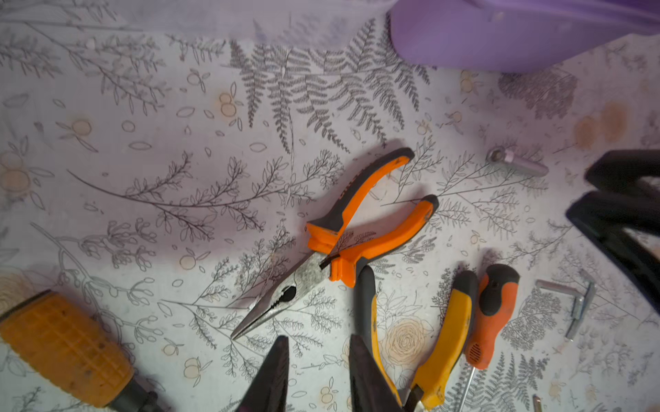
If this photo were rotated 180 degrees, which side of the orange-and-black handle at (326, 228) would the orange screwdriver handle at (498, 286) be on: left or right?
left

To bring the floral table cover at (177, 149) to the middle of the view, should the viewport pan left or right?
left

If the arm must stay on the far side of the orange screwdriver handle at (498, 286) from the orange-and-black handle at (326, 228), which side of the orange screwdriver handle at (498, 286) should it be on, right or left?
right

